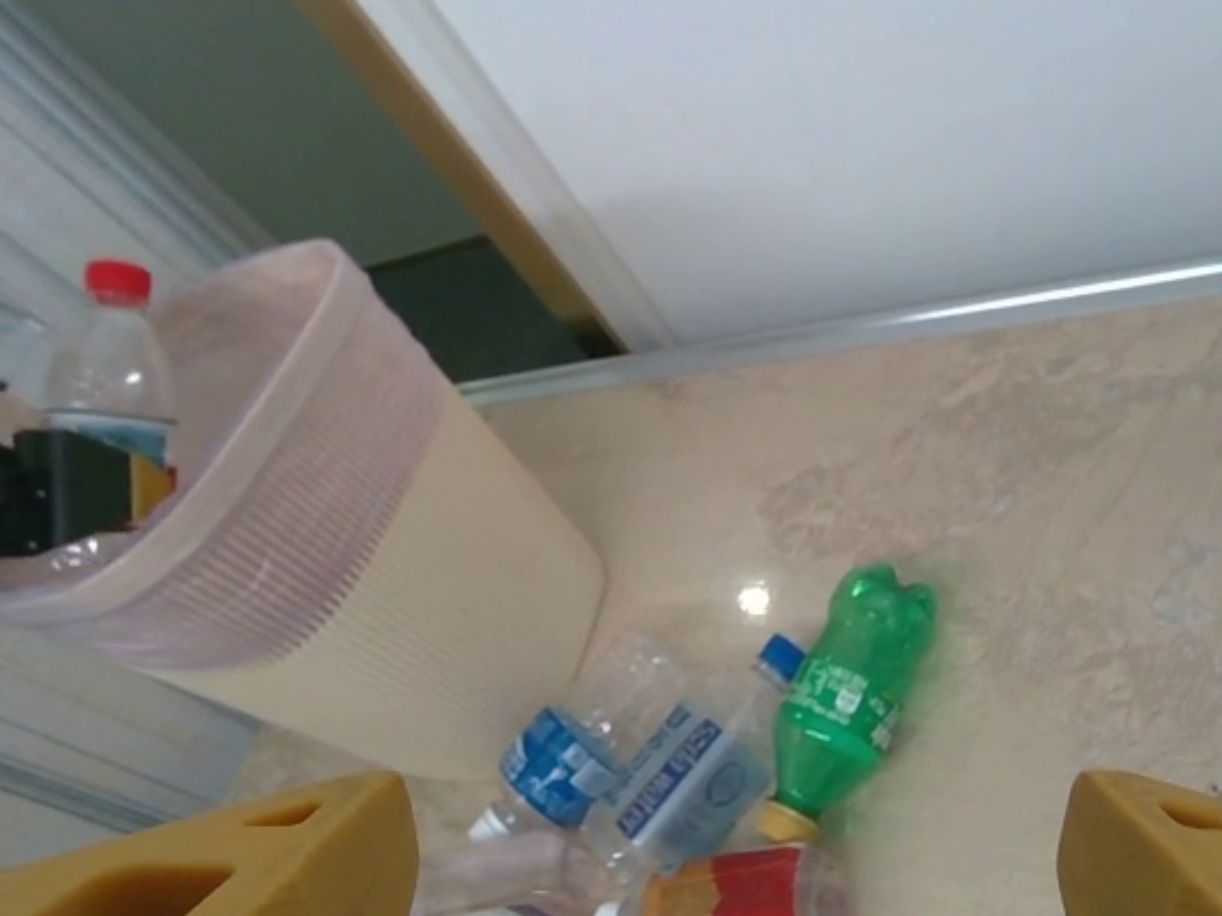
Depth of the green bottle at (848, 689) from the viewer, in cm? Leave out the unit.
47.5
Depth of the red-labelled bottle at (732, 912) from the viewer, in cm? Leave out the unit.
43.0
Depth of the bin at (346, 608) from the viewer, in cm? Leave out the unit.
48.5
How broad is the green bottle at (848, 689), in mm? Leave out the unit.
57
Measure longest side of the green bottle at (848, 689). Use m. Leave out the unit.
0.135
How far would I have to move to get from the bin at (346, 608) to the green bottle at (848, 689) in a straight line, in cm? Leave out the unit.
27.1
